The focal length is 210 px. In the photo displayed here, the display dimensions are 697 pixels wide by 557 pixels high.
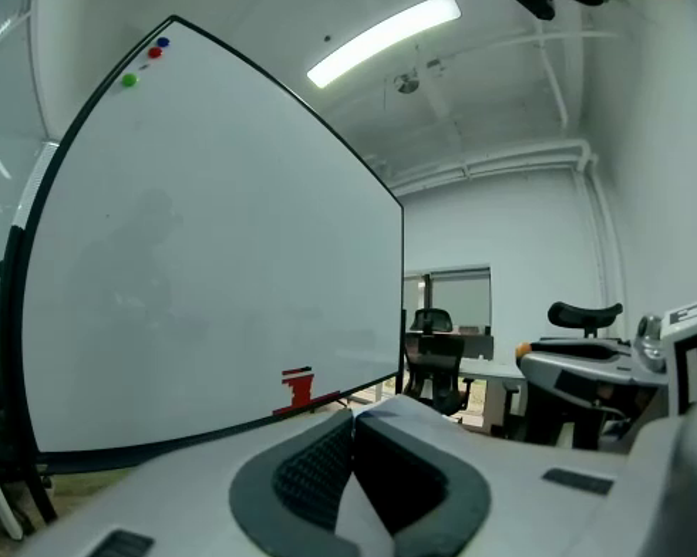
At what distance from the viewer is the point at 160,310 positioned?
27.9cm

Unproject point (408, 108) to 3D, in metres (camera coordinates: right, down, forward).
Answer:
(0.685, -1.984, 2.139)

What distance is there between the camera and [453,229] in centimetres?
249.1

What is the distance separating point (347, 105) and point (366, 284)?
8.148ft

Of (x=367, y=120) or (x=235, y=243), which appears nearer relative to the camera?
(x=235, y=243)

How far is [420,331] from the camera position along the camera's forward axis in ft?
5.494

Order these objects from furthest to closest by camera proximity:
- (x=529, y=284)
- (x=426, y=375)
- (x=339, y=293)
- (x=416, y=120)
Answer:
(x=416, y=120) → (x=529, y=284) → (x=426, y=375) → (x=339, y=293)

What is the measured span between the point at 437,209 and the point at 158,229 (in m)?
2.918

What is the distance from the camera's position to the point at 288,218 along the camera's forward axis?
0.519 m

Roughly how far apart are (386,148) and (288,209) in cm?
283.4

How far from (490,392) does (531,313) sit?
3.043 feet

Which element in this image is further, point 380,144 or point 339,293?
point 380,144

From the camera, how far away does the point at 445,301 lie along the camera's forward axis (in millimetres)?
2489

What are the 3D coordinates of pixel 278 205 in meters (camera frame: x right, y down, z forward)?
(-0.168, -0.179, 0.498)

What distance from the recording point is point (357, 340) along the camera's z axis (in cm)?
71.7

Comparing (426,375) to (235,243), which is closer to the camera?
(235,243)

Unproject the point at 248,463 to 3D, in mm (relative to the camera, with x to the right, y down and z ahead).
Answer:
(-31, 56, 47)

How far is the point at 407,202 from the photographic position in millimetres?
2984

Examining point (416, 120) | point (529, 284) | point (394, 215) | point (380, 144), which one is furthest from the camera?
point (380, 144)

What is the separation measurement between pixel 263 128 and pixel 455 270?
2.452m

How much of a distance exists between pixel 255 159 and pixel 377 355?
2.532 feet

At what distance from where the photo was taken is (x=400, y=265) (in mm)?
1074

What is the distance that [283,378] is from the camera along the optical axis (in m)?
0.459
